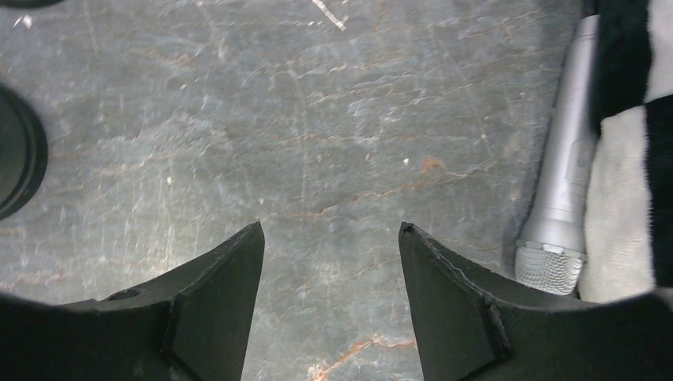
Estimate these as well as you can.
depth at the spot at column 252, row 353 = 11 inches
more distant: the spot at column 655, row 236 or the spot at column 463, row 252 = the spot at column 463, row 252
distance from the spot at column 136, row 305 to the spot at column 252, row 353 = 9 inches
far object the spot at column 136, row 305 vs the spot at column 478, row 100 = the spot at column 478, row 100
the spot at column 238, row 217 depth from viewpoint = 11 inches
